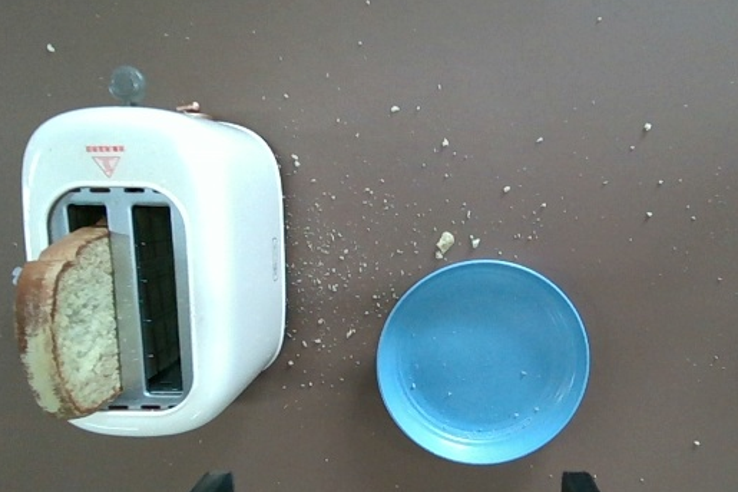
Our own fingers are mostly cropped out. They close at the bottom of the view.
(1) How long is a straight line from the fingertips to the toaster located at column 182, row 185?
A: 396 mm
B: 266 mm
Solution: B
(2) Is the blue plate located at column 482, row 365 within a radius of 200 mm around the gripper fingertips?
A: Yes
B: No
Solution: B
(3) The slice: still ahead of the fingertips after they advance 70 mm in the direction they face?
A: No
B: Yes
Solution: B
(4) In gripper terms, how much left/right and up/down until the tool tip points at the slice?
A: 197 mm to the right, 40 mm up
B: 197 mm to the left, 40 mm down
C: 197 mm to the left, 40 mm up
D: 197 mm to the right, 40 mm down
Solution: C
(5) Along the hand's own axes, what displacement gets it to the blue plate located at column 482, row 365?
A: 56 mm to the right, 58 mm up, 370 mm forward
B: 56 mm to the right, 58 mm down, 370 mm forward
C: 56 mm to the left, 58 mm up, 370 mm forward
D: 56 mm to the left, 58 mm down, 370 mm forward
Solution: B
